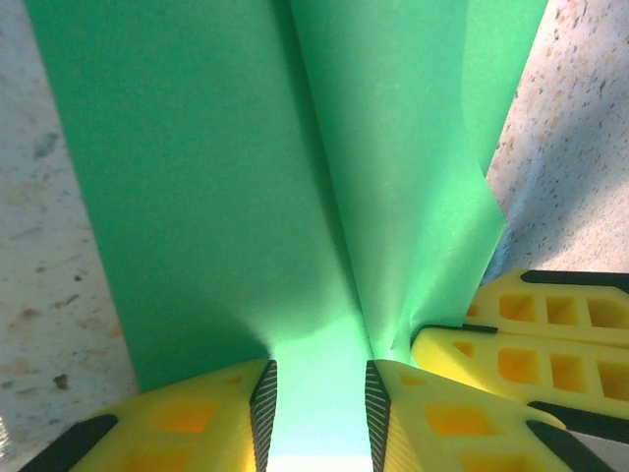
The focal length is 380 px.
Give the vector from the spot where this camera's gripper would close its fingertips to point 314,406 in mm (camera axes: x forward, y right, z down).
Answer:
(19, -1, 16)

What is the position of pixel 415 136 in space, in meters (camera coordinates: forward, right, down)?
(0.079, 0.021, -0.020)

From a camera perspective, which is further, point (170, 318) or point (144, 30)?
point (170, 318)

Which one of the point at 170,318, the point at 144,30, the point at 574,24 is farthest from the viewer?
the point at 574,24

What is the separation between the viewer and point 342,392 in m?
0.118

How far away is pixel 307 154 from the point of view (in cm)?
6.9

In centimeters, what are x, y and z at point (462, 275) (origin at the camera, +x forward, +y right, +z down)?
(11.1, 4.3, 1.2)

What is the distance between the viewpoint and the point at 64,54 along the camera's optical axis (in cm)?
4.3

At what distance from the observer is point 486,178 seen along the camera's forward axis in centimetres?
11.2

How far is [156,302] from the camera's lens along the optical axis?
6.6 centimetres

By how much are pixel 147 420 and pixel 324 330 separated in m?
0.047

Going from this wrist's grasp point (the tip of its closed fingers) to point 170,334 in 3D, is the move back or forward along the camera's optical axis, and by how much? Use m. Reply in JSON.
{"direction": "back", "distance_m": 0.023}

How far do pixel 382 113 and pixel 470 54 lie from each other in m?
0.026

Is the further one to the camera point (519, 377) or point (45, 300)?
point (519, 377)

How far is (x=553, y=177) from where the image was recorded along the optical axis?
0.465 feet

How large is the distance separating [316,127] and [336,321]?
0.051m

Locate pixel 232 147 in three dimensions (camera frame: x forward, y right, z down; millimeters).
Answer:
(61, -13, -14)

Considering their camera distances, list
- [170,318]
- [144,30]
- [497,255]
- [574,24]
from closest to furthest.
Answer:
[144,30], [170,318], [574,24], [497,255]

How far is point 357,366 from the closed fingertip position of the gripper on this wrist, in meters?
0.025

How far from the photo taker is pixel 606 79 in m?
0.130

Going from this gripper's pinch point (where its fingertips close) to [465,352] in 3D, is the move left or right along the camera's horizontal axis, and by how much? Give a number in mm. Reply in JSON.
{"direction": "right", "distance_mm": 44}

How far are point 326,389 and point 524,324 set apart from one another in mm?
62

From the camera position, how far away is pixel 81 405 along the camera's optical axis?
66 millimetres

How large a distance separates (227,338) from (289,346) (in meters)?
0.018

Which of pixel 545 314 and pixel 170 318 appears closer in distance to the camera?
pixel 170 318

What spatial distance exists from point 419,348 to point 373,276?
1.63 inches

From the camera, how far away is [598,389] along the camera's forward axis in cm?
9.4
